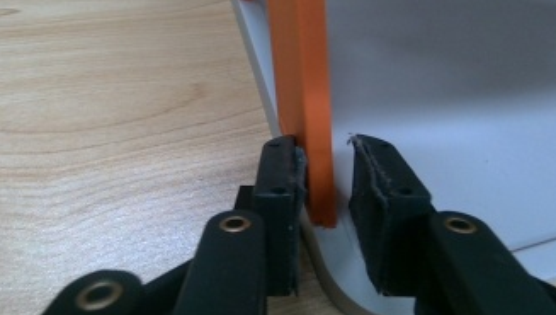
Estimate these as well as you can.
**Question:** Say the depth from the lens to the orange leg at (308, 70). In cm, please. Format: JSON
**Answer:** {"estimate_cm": 7.5}

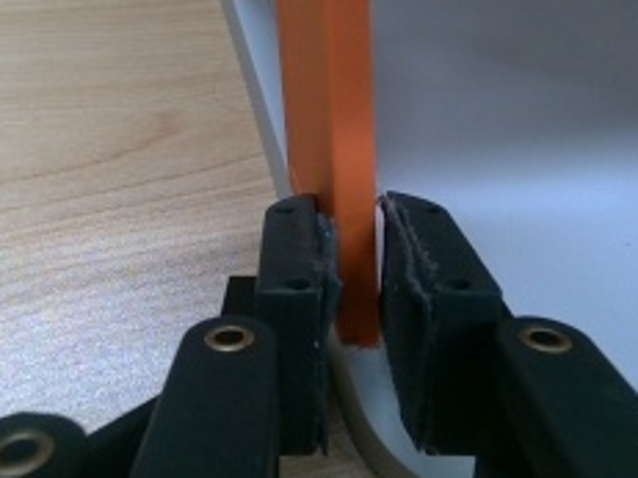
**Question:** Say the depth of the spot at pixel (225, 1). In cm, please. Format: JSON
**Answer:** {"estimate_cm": 16.5}

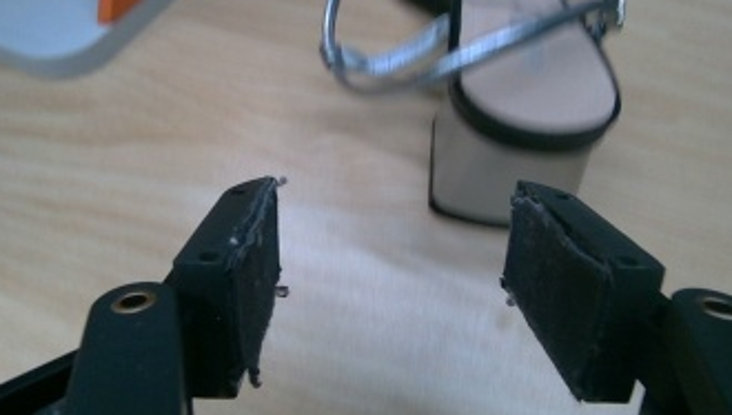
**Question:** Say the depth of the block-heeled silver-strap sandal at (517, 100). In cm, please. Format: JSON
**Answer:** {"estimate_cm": 15.5}

